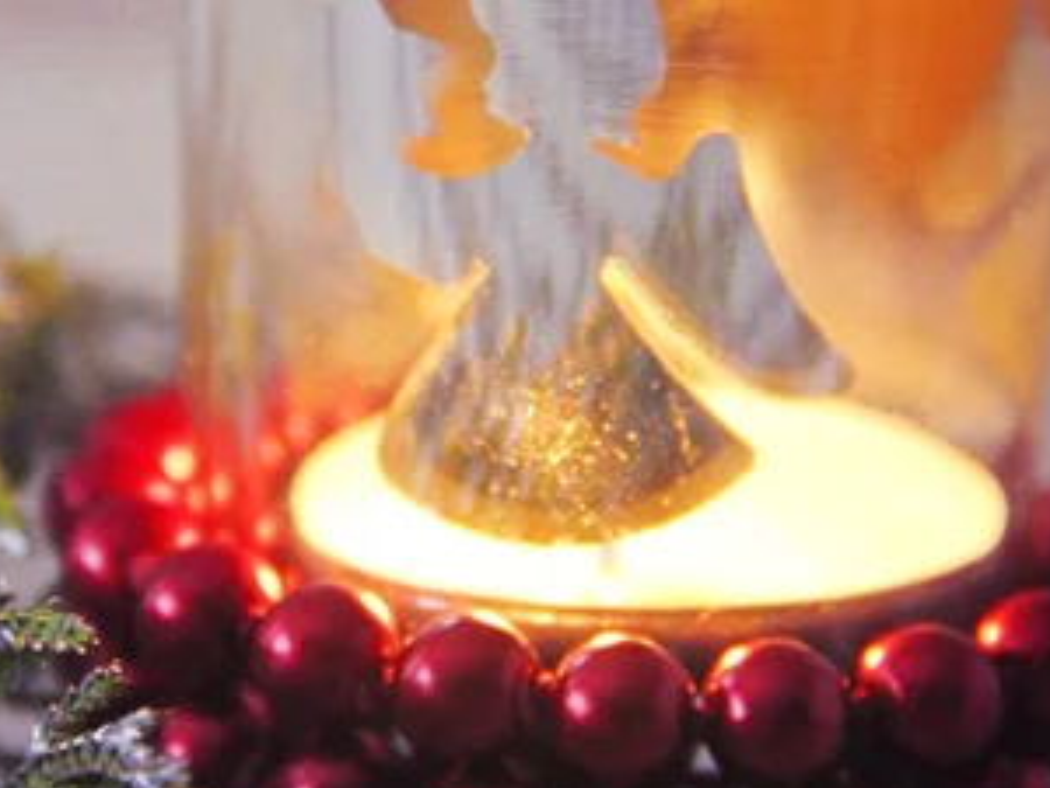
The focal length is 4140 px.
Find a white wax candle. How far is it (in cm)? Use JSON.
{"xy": [705, 558], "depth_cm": 21.1}
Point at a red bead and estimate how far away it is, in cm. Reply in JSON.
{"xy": [197, 621], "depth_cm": 21.3}
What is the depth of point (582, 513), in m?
0.212
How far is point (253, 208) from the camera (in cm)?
22.1
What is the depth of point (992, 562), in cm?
21.6
